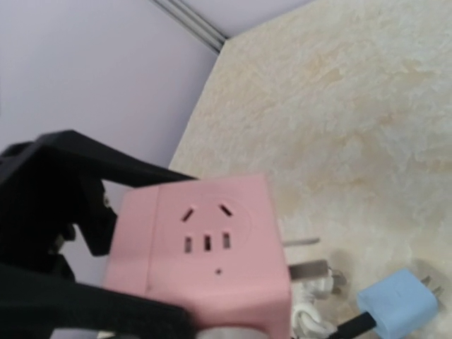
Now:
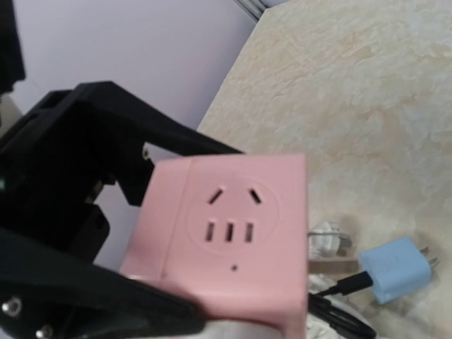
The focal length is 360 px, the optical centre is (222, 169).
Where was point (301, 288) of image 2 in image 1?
moved
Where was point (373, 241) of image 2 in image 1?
[369, 275]
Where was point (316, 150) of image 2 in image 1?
[295, 183]
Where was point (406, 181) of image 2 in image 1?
[395, 207]
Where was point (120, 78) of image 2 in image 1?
[82, 125]
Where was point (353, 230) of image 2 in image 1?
[345, 265]
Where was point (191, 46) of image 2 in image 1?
[154, 85]
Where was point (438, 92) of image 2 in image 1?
[415, 108]
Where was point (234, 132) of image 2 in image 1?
[206, 170]
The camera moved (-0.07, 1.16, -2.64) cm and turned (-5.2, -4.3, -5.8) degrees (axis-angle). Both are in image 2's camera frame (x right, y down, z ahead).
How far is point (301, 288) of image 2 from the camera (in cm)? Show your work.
Match in image 1: it moved, so can't triangulate
Depth by eye ≈ 9.4 cm
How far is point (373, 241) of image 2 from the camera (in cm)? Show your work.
Match in image 1: (369, 275)
Lens distortion: too large to triangulate
Depth by eye ≈ 31.2 cm
